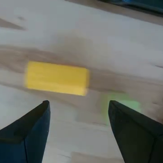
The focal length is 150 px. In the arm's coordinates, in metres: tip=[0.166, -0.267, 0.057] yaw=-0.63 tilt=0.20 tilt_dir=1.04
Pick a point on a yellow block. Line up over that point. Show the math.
Yellow block: pixel (57, 78)
Where the gripper would land: (77, 95)
Error right in the image: about -0.019 m
Error up in the image: about 0.017 m
Image right, in the arm's axes = (cos(yaw), sin(yaw)) = (cos(-0.63), sin(-0.63)) = (0.808, -0.589)
Image up, in the arm's axes = (-sin(yaw), cos(yaw)) = (0.589, 0.808)
Move = error right * image right + error up * image up = -0.019 * (0.808, -0.589) + 0.017 * (0.589, 0.808) = (-0.005, 0.025) m
Goal = tip + move = (0.166, -0.267) + (-0.005, 0.025) = (0.161, -0.242) m
Length of the move = sqrt((-0.005)^2 + 0.025^2) = 0.025 m
Already lined up (within 0.02 m)? 0.025 >= 0.02, so no
